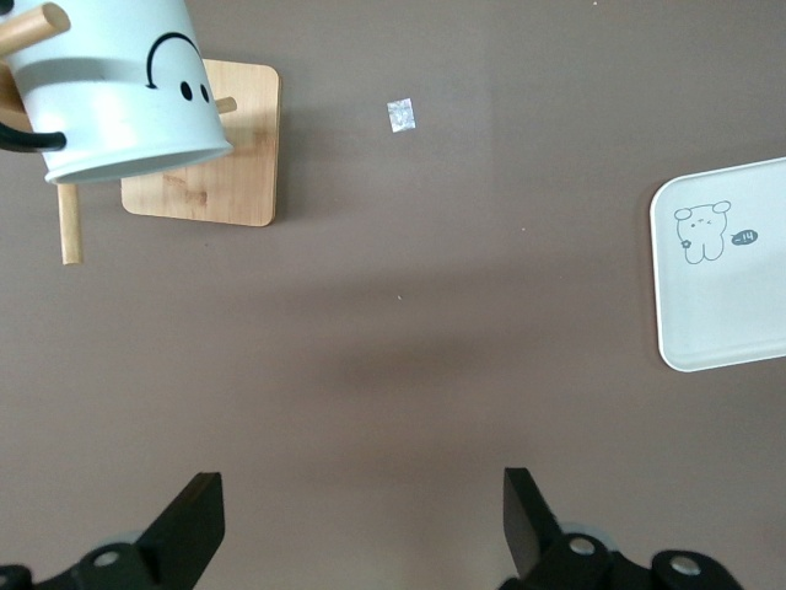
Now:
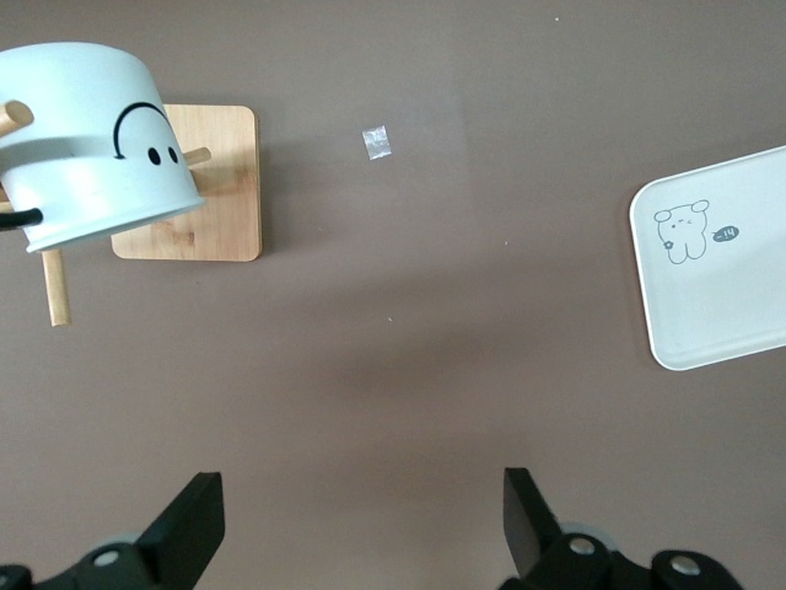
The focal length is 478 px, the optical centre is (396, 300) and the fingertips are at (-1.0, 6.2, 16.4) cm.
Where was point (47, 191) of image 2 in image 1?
[73, 114]
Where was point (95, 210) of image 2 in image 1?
[121, 140]
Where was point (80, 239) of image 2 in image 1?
[103, 169]
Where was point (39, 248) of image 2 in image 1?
[58, 177]
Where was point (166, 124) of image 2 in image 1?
[199, 61]
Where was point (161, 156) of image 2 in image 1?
[193, 92]
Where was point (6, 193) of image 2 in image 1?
[28, 114]
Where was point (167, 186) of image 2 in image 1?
[196, 123]
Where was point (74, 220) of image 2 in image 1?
[98, 148]
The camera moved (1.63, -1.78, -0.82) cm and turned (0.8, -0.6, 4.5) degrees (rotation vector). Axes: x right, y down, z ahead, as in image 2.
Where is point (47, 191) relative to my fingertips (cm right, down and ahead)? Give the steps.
In image 1: (73, 114)
Lens distortion: small
Without the rotation = (73, 114) rotated by (-0.8, 0.6, -4.5) degrees = (69, 148)
Disparity in y = 148 - 191 = -43 px
Pixels from centre = 148 - 300 = -152 px
Depth = (focal length * move down - pixels from centre * move ahead) / disparity = (478 * (-1.78) - (-152) * (-0.82)) / (-43) = (-850.84 - 124.64) / (-43) = -975.48 / (-43) = 22.7 cm
Right of the camera: about -16.8 cm
Down from the camera: about -5.3 cm
Offset = (right, down, depth) - fingertips = (-16.8, -5.3, 22.7) - (-1.0, 6.2, 16.4) = (-15.8, -11.5, 6.3) cm
Between the fingers? no
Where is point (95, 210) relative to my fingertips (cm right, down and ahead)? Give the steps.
In image 1: (121, 140)
Lens distortion: small
Without the rotation = (121, 140) rotated by (-0.8, 0.6, -4.5) degrees = (117, 170)
Disparity in y = 170 - 210 = -40 px
Pixels from centre = 170 - 300 = -130 px
Depth = (focal length * move down - pixels from centre * move ahead) / disparity = (478 * (-1.78) - (-130) * (-0.82)) / (-40) = (-850.84 - 106.6) / (-40) = -957.44 / (-40) = 23.9 cm
Right of the camera: about -15.3 cm
Down from the camera: about -4.5 cm
Offset = (right, down, depth) - fingertips = (-15.3, -4.5, 23.9) - (-1.0, 6.2, 16.4) = (-14.3, -10.7, 7.5) cm
Between the fingers? no
